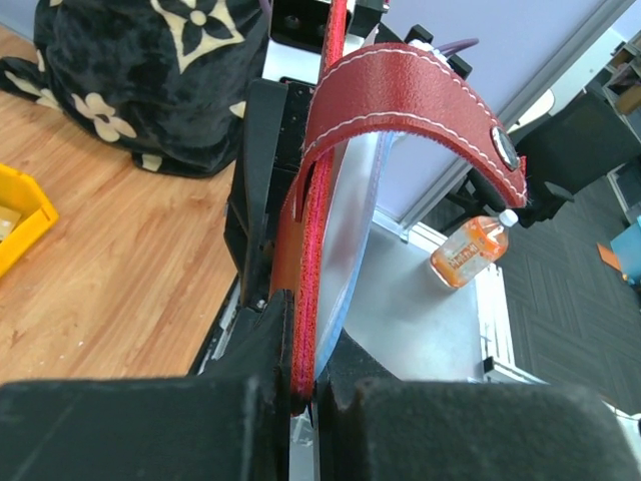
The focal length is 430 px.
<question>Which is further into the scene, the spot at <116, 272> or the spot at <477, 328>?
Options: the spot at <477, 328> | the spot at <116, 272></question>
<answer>the spot at <477, 328></answer>
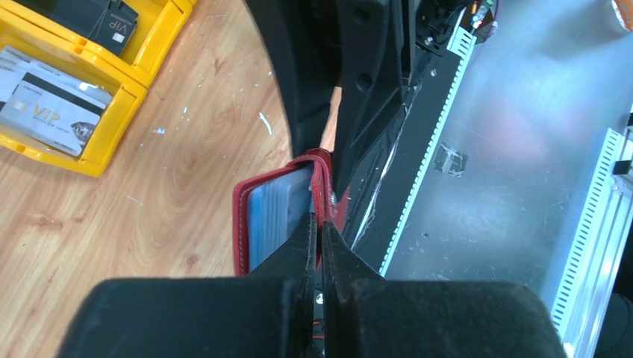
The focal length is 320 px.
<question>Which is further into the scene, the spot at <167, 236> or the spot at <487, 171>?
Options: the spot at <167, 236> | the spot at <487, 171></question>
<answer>the spot at <487, 171></answer>
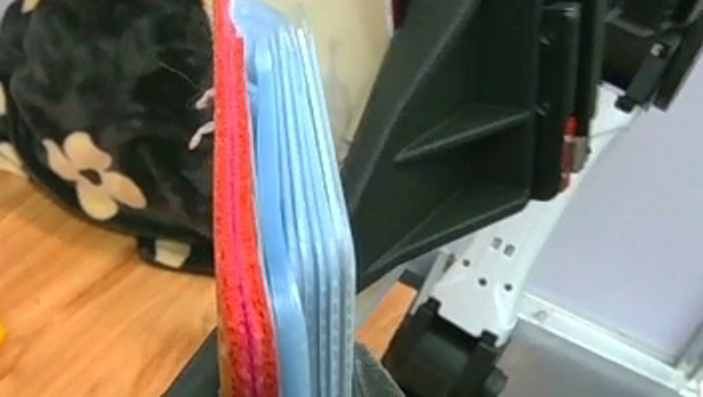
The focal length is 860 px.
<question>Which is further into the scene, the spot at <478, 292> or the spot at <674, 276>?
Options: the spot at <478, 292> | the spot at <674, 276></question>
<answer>the spot at <674, 276></answer>
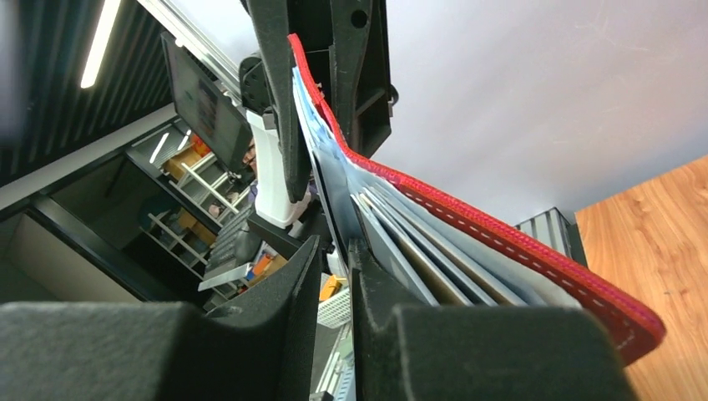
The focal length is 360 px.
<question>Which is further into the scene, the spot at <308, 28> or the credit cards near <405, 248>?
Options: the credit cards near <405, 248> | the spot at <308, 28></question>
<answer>the spot at <308, 28></answer>
